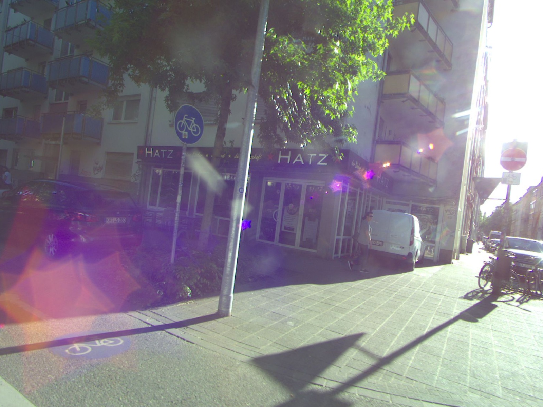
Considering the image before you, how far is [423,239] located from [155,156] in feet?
38.3

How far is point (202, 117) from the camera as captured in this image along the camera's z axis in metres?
5.31

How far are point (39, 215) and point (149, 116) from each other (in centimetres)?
1015

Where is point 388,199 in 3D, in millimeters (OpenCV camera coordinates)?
(5513, -153, 15665)

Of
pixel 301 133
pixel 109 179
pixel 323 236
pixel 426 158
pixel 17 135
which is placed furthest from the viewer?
pixel 17 135

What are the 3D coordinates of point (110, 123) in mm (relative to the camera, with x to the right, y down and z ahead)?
(-8438, -4024, 17919)

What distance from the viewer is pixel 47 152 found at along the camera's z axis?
21.3 metres

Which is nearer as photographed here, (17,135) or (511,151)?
(511,151)

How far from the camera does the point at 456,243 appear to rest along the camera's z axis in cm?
1741

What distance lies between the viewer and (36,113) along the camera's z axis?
22492mm

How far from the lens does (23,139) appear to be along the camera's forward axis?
2068cm

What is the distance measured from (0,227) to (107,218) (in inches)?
111

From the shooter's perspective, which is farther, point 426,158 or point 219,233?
point 426,158

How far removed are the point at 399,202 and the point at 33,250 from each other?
1384 centimetres

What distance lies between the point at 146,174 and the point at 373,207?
1062 cm

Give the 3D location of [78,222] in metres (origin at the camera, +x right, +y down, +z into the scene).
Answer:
(-3.70, 0.36, 6.54)

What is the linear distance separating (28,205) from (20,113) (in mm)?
21207

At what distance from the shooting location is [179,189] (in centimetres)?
1448

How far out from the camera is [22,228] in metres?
7.18

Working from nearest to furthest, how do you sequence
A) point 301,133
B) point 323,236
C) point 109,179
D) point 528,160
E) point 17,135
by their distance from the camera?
point 301,133 < point 528,160 < point 323,236 < point 109,179 < point 17,135

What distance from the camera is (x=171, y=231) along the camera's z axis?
1321 centimetres

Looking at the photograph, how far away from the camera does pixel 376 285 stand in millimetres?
7998

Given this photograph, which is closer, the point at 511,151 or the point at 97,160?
the point at 511,151
